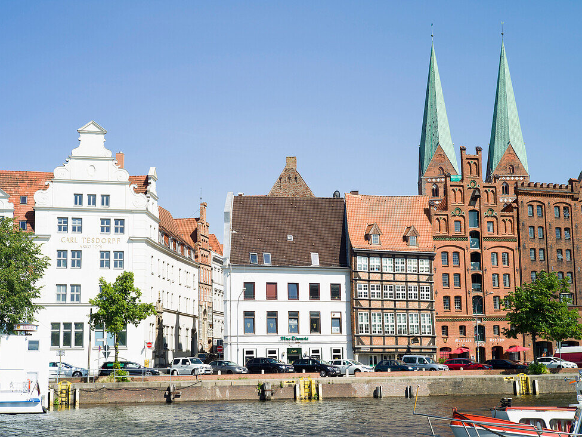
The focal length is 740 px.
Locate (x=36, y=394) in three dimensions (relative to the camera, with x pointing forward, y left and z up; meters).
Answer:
(50.41, 17.30, -11.98)

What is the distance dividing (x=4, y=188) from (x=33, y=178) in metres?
3.05

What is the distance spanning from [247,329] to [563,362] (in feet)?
104

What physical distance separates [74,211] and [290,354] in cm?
2651

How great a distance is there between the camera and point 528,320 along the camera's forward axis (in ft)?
241

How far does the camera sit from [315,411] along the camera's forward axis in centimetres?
5075

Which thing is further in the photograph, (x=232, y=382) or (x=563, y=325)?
(x=563, y=325)

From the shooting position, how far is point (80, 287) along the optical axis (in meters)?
70.5

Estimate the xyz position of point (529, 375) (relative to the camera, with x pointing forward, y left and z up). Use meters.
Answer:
(65.56, -21.13, -13.90)

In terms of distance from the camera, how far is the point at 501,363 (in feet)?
238

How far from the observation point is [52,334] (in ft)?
227

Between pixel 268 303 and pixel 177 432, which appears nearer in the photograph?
pixel 177 432

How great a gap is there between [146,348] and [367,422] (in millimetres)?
31683

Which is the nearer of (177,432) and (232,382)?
(177,432)

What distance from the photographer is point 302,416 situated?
48250mm

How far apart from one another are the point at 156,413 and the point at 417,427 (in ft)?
59.4

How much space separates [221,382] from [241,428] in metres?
14.7

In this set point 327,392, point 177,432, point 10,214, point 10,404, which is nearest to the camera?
point 177,432

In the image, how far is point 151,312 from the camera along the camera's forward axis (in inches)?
2527

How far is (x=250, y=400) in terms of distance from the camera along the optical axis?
5725cm

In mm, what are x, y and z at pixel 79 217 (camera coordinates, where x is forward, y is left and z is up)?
(71750, 20523, 143)

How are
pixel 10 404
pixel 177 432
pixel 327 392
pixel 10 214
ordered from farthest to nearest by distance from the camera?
pixel 10 214, pixel 327 392, pixel 10 404, pixel 177 432

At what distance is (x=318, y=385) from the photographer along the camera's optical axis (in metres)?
58.4
